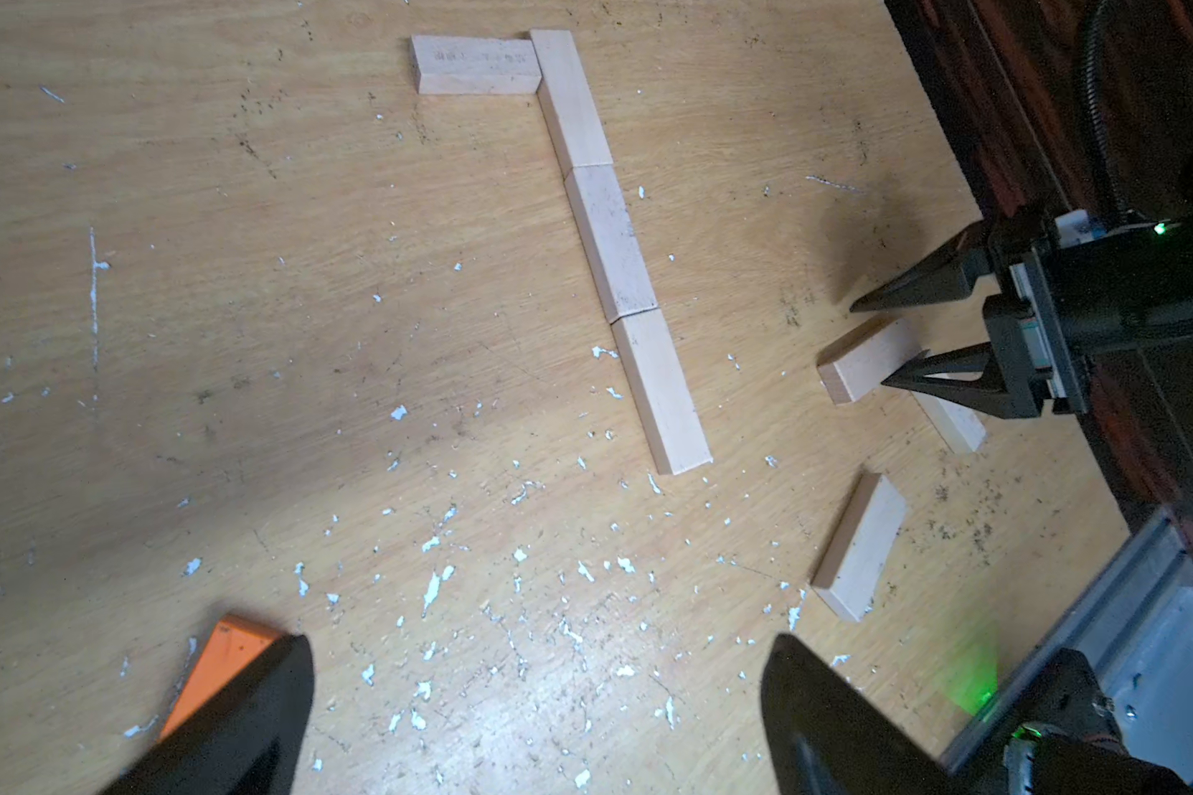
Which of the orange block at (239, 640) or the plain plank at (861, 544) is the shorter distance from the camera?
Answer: the orange block
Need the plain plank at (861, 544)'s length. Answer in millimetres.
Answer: 93 mm
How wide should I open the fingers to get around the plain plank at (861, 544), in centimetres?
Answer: 3.6 cm
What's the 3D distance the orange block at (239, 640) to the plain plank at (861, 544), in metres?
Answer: 0.348 m
